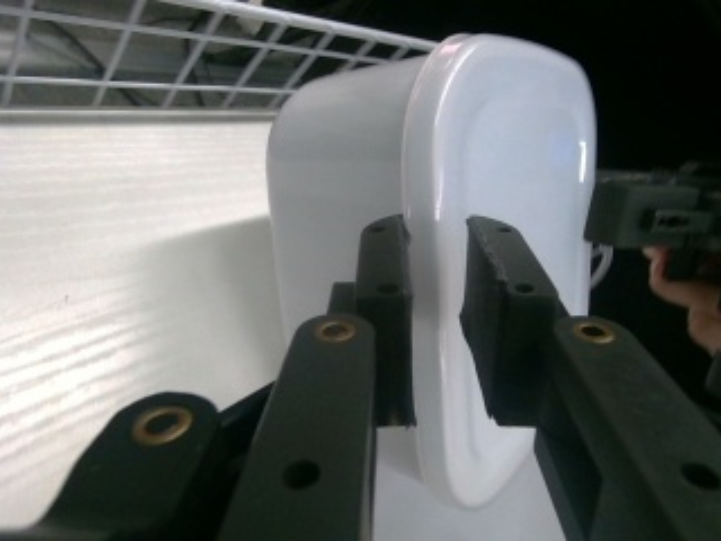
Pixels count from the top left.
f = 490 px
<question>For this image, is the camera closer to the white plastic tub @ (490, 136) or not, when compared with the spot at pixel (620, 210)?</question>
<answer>Yes.</answer>
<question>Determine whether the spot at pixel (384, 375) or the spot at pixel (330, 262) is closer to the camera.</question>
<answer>The spot at pixel (384, 375).</answer>
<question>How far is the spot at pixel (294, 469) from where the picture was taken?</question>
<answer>Approx. 5.3 cm.</answer>
